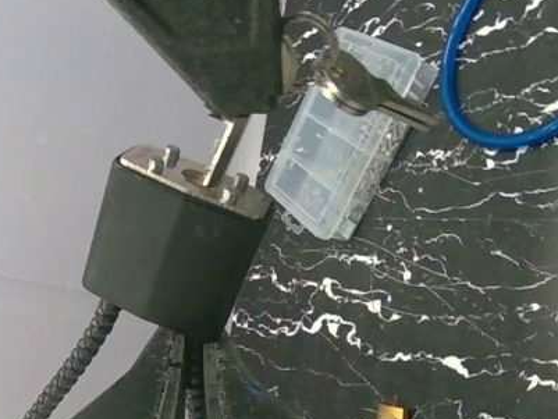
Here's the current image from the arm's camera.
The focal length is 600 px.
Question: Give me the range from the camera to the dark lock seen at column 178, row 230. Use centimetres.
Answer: Around 11.9 centimetres

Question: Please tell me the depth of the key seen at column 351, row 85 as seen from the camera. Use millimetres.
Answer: Around 117 millimetres

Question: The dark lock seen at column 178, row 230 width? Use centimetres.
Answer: Around 3.2 centimetres

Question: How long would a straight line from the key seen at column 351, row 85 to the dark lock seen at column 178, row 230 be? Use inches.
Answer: Around 1.7 inches

